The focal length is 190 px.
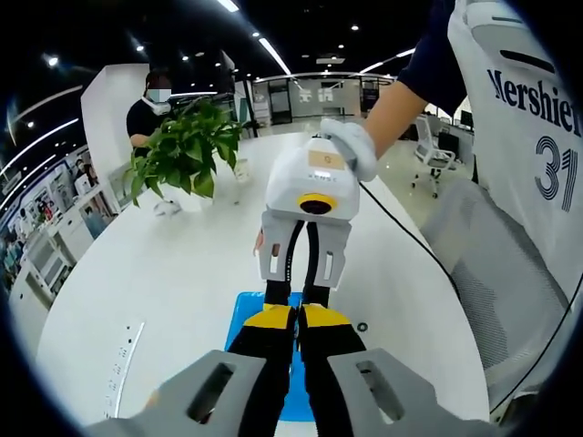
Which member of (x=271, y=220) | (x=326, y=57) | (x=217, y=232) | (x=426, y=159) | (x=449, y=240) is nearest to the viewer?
(x=271, y=220)

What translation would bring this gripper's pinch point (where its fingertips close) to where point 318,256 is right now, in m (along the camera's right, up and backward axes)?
(0.019, 0.024, -0.059)

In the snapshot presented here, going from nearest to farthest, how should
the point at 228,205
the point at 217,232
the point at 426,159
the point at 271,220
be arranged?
the point at 271,220, the point at 217,232, the point at 228,205, the point at 426,159

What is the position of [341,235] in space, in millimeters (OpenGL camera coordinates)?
(45, -15, -181)

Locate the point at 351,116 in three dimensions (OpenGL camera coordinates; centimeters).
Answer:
(181.1, 328.4, -534.2)

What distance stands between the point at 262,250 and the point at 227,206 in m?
0.44

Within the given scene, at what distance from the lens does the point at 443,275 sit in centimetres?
27.2

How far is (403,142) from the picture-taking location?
3.95 meters

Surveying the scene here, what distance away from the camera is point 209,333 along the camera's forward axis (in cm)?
24.2

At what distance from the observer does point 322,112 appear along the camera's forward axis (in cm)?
543.5

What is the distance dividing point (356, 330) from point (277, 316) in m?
0.20

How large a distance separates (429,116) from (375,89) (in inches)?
84.50

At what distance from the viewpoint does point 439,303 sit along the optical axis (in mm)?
230

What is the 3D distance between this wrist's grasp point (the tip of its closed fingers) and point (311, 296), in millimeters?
50

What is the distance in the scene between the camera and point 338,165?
131mm

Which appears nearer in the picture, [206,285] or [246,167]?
[206,285]

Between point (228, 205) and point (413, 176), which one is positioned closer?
point (228, 205)

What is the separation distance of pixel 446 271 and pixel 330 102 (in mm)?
6324

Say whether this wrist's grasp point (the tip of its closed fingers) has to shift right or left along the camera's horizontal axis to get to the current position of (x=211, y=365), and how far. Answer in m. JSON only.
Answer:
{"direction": "left", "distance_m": 0.031}

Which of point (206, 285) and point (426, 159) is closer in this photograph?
point (206, 285)

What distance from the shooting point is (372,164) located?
141mm

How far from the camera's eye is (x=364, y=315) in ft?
0.82

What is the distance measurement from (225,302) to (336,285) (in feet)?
0.71

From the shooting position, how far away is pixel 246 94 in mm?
1412

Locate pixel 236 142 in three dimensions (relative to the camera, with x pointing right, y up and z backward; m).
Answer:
(-0.166, 0.220, -0.501)

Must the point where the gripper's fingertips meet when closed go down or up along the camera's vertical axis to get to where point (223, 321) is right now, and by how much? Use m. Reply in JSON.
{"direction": "down", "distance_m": 0.106}

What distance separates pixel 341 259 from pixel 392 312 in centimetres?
16.5
